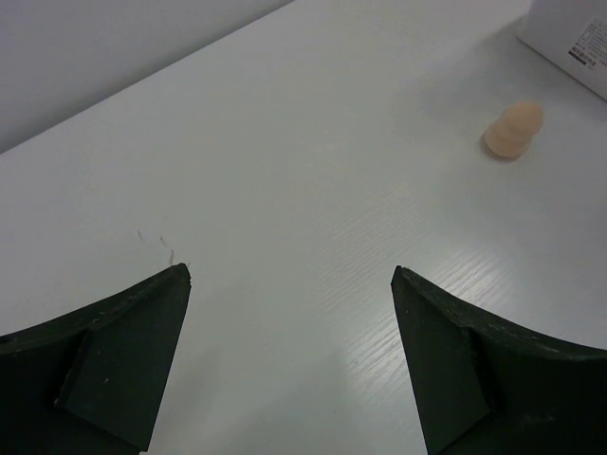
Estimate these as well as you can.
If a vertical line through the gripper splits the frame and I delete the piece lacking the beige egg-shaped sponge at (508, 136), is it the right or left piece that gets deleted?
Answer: left
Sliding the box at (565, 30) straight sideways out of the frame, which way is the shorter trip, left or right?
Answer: right
